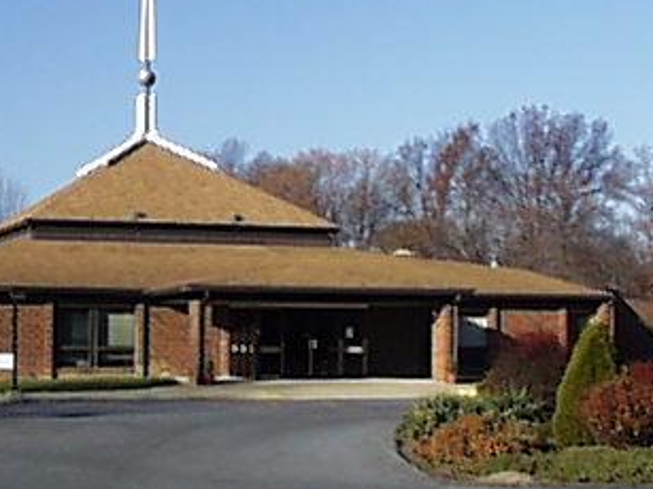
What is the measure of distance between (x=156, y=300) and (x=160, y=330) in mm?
887

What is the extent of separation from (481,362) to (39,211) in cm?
1403

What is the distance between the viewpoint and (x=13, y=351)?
44.1 meters

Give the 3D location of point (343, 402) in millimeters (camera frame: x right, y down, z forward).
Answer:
(359, 3426, 36905)

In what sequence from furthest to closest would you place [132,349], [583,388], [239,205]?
1. [239,205]
2. [132,349]
3. [583,388]

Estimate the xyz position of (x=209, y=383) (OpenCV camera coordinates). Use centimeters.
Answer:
(-295, 351, 4270)

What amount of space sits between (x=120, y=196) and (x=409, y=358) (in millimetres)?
10820

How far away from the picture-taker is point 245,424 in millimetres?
29320

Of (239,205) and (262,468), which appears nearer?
(262,468)

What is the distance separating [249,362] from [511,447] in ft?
79.2

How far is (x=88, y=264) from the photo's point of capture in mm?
47474

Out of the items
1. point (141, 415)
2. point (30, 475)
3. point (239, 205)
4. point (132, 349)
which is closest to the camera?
point (30, 475)

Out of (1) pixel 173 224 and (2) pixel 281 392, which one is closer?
(2) pixel 281 392

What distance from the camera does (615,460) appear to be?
21197 millimetres

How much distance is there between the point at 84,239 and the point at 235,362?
7528 millimetres

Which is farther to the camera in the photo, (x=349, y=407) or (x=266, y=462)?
(x=349, y=407)

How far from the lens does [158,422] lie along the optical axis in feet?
96.0

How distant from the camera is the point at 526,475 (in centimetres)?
2062

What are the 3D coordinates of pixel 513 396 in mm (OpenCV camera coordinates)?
(2927, 2385, 27022)

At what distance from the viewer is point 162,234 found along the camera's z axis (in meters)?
51.7

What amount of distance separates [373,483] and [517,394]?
25.5 ft

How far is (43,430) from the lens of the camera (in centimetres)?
2729

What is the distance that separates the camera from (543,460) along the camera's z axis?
69.8 ft
